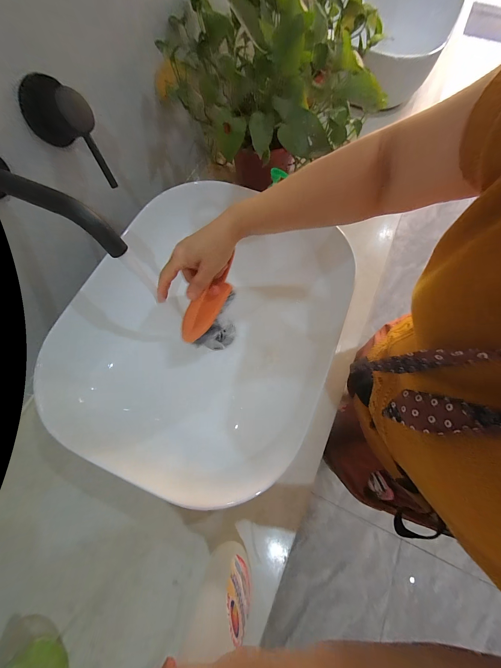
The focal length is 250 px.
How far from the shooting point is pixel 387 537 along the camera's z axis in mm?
1039

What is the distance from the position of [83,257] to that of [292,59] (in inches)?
18.32

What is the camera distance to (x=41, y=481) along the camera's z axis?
41.1 centimetres

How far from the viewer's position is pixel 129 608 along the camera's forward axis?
36.6 cm

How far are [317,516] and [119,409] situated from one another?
3.398ft

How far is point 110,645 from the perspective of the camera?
1.133ft

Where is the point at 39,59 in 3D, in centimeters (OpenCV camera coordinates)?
(-27.5, -35.9, 32.7)

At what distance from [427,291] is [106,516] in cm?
55.2

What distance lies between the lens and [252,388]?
44.5 cm

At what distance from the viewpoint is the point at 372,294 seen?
22.54 inches

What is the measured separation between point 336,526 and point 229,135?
1.320m

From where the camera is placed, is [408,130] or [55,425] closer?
[408,130]

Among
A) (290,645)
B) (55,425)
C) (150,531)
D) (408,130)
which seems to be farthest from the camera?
(290,645)

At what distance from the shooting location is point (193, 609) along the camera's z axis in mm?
362

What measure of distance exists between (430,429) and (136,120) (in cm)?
62.4

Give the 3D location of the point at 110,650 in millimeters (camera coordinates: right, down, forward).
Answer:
(-193, 435, 343)

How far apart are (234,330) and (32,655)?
1.739 ft

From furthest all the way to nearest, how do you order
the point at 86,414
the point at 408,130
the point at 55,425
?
the point at 86,414 > the point at 55,425 > the point at 408,130

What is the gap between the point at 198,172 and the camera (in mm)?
696

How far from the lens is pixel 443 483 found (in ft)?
0.640

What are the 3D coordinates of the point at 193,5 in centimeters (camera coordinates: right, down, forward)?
(-9.8, -57.1, 43.5)

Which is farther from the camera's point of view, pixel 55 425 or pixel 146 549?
pixel 146 549
